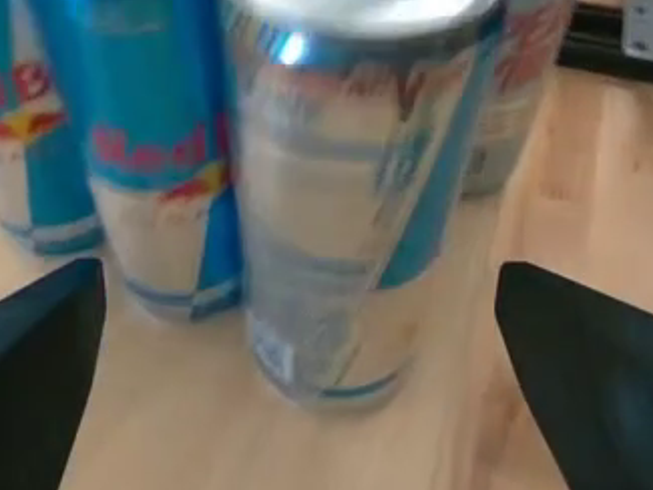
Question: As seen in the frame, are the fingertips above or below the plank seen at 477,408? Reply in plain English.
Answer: The fingertips appear above the plank seen at 477,408 in the frame.

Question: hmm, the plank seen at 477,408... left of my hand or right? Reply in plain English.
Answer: For alignment with the plank seen at 477,408, the direction of travel is right.

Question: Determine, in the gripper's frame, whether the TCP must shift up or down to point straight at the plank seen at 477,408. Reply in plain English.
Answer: In the end effector's frame, pointing straight at the plank seen at 477,408 requires the gripper to move down.

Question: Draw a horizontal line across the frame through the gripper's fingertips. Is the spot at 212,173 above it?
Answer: Yes.

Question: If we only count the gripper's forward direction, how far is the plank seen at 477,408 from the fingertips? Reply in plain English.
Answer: The approach-axis offset between the TCP and the plank seen at 477,408 is 18.0 cm.

